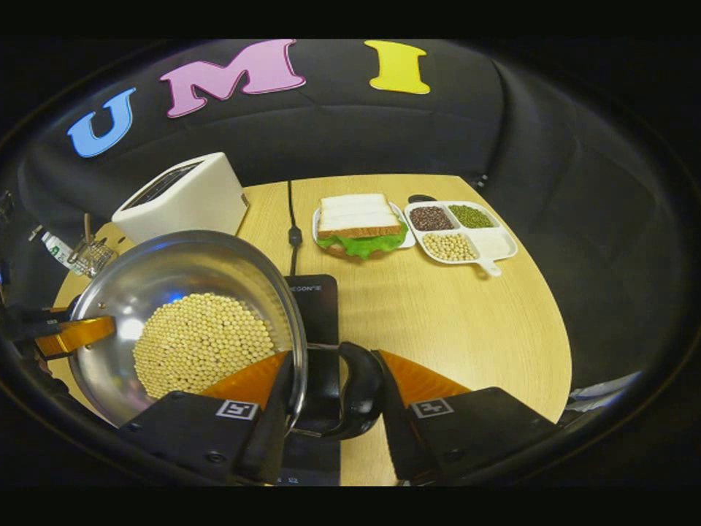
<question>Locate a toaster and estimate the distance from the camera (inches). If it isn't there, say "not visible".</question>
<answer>(185, 193), 7.0 in</answer>
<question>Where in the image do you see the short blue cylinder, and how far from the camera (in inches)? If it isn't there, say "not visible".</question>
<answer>not visible</answer>
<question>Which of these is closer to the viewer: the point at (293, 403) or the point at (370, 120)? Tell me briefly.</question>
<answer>The point at (293, 403) is in front.</answer>
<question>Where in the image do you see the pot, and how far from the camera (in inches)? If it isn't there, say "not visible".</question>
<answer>(185, 267), 7.0 in</answer>
